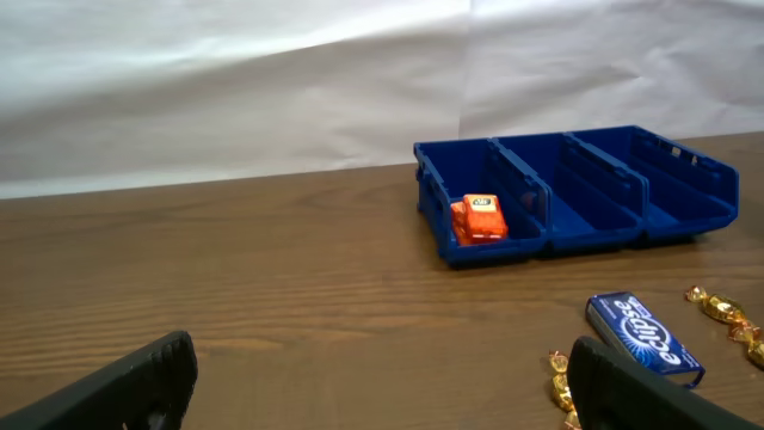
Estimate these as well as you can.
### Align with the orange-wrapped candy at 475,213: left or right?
right

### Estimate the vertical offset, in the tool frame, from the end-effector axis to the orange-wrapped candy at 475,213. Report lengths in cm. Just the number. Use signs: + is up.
-10.0

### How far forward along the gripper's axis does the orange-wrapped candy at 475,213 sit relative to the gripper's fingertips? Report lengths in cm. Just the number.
28.9

